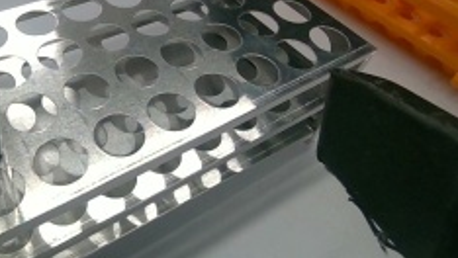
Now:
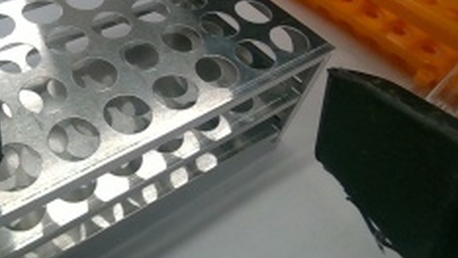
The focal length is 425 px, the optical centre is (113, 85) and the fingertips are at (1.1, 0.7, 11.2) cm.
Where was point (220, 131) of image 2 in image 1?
[256, 132]
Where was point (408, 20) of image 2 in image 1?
[445, 22]
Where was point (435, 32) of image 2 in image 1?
out of view
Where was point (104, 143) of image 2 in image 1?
[149, 139]
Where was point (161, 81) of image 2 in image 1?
[202, 79]
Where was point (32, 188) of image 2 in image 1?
[78, 183]
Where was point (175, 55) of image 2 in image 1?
[215, 54]
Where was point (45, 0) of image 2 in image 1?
out of view
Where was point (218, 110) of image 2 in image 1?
[257, 110]
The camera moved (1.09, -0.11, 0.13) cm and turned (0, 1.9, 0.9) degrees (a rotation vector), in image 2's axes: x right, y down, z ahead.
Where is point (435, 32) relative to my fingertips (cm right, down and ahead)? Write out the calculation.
Match in image 1: out of view, so can't triangulate
Depth by eye ≈ 26.7 cm
Right of the camera ≈ 20.5 cm
Down from the camera ≈ -3.4 cm
Offset = (right, down, depth) − fingertips = (20.5, -3.4, 26.7) − (1.1, 0.7, 11.2) = (19.4, -4.1, 15.5) cm
Between the fingers? no
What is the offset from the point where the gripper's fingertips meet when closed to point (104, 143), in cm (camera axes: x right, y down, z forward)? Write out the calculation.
Match in image 1: (149, 139)
Lens distortion: small
Corrected for the turn = (149, 139) rotated by (0, -1.9, -0.9) degrees = (136, 138)
Parallax in x = 136 − 104 = 32 px
Pixels from centre = 136 − 113 = 23 px
Depth = (focal length × move right − pixels from centre × move ahead) ÷ parallax = (425 × 1.09 − 23 × 0.13) ÷ 32 = (463.25 − 2.99) ÷ 32 = 460.26 ÷ 32 = 14.4 cm
Right of the camera = (x − centre x) × depth ÷ focal length = (104 − 113) × 14.4 ÷ 425 = -0.3 cm
Down from the camera = (y − centre y) × depth ÷ focal length = (143 − 85) × 14.4 ÷ 425 = 2.0 cm
Offset = (right, down, depth) − fingertips = (-0.3, 2.0, 14.4) − (1.1, 0.7, 11.2) = (-1.4, 1.3, 3.2) cm
Between the fingers? no
